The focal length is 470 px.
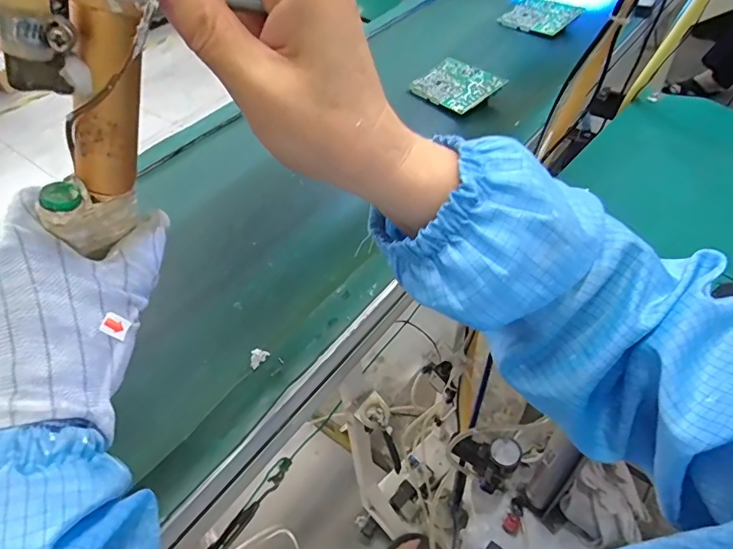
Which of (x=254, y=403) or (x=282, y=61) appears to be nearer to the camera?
(x=282, y=61)

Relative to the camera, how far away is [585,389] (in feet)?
0.838

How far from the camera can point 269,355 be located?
44.8cm

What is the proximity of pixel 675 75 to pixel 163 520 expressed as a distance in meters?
2.421

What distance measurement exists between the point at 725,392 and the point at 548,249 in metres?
0.108

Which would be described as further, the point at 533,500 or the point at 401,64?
the point at 401,64

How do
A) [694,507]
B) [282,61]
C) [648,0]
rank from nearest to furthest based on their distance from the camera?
[282,61] < [694,507] < [648,0]

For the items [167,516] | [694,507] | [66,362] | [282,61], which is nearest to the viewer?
[282,61]

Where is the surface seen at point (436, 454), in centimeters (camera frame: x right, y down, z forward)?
(16.0, 41.5, 107.5)

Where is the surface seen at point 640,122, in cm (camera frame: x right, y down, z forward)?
(46.4, -25.7, 79.1)

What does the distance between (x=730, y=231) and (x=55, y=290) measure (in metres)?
0.923

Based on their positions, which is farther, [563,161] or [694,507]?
[563,161]

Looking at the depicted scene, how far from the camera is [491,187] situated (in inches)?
8.31

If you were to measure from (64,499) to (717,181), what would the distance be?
89.6cm

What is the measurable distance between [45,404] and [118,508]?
0.167 ft

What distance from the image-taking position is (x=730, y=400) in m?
0.213

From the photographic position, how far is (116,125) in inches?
8.06

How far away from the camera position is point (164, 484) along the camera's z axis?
37.8 cm

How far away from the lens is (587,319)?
0.261 meters

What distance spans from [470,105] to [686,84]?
1946 mm

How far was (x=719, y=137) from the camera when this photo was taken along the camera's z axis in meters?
0.711

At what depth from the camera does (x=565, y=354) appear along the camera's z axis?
0.879ft

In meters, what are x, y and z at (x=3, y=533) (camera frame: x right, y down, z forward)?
(-0.115, 0.083, 0.149)
